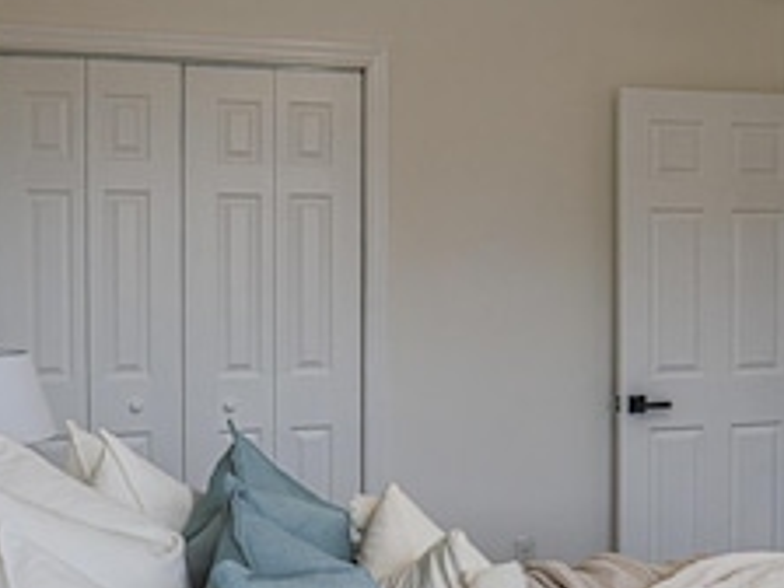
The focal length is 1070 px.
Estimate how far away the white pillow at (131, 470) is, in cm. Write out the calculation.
Opposite edges: (66, 425), (192, 513)
Real size ≈ 27.0 cm
Size in pixels = √((192 - 66)² + (513 - 425)²) = 154 px
Depth = focal length × real size / size in pixels = 1070 × 27.0 / 154 = 187.6 cm
